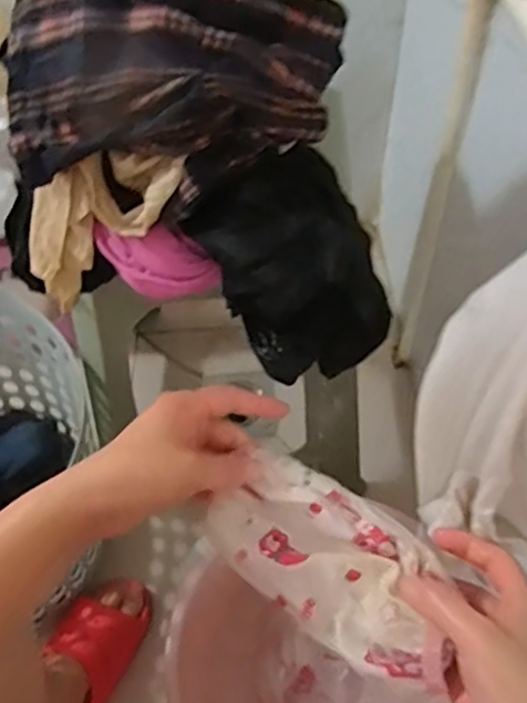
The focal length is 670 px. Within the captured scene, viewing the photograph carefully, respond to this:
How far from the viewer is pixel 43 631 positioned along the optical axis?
840 mm

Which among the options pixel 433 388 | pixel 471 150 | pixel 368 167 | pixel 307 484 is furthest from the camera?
pixel 368 167

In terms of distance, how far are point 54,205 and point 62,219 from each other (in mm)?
13

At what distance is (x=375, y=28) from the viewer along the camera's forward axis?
1.027 metres

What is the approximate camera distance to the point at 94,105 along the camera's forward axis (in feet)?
1.452

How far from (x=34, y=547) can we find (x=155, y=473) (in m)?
0.080

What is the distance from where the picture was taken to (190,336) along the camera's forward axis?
1.220 m

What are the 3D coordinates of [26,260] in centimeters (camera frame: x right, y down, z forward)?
(-20.7, -7.9, 57.3)

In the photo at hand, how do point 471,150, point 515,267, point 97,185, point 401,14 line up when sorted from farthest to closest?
point 401,14 > point 471,150 > point 97,185 > point 515,267

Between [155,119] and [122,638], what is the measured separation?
67.4 cm

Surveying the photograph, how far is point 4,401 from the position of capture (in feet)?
3.247

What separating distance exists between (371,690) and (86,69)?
0.782 m

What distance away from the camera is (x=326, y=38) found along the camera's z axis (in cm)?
46.3

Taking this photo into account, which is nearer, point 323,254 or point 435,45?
point 323,254

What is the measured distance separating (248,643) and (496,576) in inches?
20.70

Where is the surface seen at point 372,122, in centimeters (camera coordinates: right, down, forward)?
(18.7, -39.5, 114.8)

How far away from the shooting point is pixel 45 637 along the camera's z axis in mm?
841

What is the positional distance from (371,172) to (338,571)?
94.9 centimetres

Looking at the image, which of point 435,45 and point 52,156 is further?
point 435,45

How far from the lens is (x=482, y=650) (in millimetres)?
353

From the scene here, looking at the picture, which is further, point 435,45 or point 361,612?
point 435,45

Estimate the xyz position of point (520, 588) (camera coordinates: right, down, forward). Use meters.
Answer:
(0.155, 0.143, 0.410)

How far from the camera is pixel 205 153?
17.70 inches
